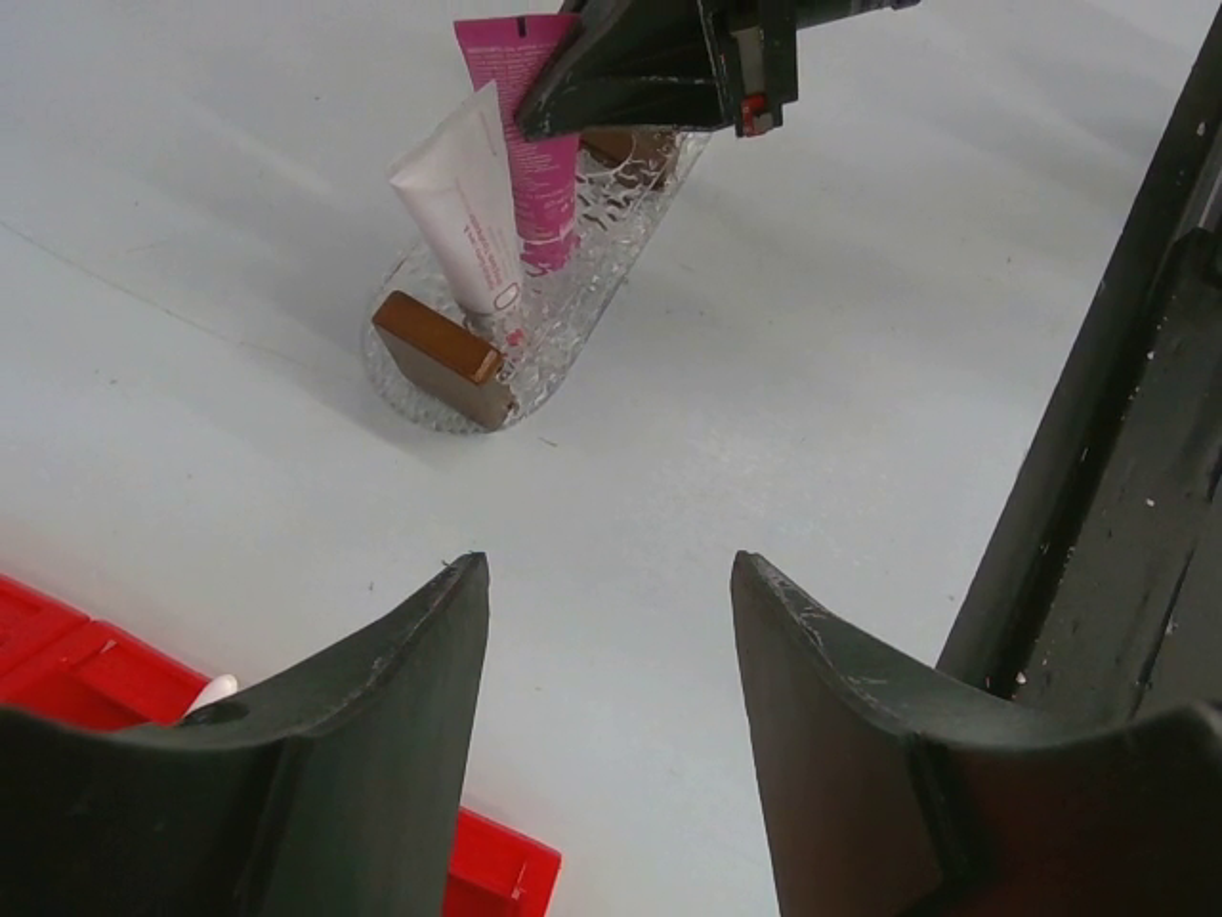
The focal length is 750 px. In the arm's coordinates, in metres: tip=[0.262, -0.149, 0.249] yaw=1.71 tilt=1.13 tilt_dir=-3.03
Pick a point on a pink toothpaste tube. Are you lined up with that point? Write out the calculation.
Pink toothpaste tube: at (506, 52)
Spot straight below the gripper: (590, 613)
Error right in the picture ≈ -0.033 m
Error up in the picture ≈ 0.188 m
Picture right, in the arm's axes = (cos(yaw), sin(yaw)) = (cos(1.71), sin(1.71)) = (-0.139, 0.990)
Picture up, in the arm's axes = (-sin(yaw), cos(yaw)) = (-0.990, -0.139)
Move = error right × picture right + error up × picture up = -0.033 × (-0.139, 0.990) + 0.188 × (-0.990, -0.139) = (-0.182, -0.059) m
Target = tip + move = (0.262, -0.149) + (-0.182, -0.059) = (0.080, -0.208) m
Length of the move = √((-0.182)² + (-0.059)²) = 0.191 m
Lined up (within 0.02 m)? 0.191 ≥ 0.02, so no
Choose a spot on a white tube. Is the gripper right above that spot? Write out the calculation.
White tube: at (451, 180)
Spot straight below the gripper: (590, 613)
Error right in the picture ≈ -0.052 m
Error up in the picture ≈ 0.146 m
Picture right, in the arm's axes = (cos(yaw), sin(yaw)) = (cos(1.71), sin(1.71)) = (-0.139, 0.990)
Picture up, in the arm's axes = (-sin(yaw), cos(yaw)) = (-0.990, -0.139)
Move = error right × picture right + error up × picture up = -0.052 × (-0.139, 0.990) + 0.146 × (-0.990, -0.139) = (-0.137, -0.072) m
Target = tip + move = (0.262, -0.149) + (-0.137, -0.072) = (0.125, -0.221) m
Length of the move = √((-0.137)² + (-0.072)²) = 0.155 m
Lined up (within 0.02 m)? 0.155 ≥ 0.02, so no
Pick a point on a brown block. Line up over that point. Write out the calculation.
Brown block: at (440, 354)
Spot straight below the gripper: (590, 613)
Error right in the picture ≈ -0.068 m
Error up in the picture ≈ 0.110 m
Picture right, in the arm's axes = (cos(yaw), sin(yaw)) = (cos(1.71), sin(1.71)) = (-0.139, 0.990)
Picture up, in the arm's axes = (-sin(yaw), cos(yaw)) = (-0.990, -0.139)
Move = error right × picture right + error up × picture up = -0.068 × (-0.139, 0.990) + 0.110 × (-0.990, -0.139) = (-0.099, -0.083) m
Target = tip + move = (0.262, -0.149) + (-0.099, -0.083) = (0.163, -0.232) m
Length of the move = √((-0.099)² + (-0.083)²) = 0.129 m
Lined up before the move (within 0.02 m)? 0.129 ≥ 0.02, so no
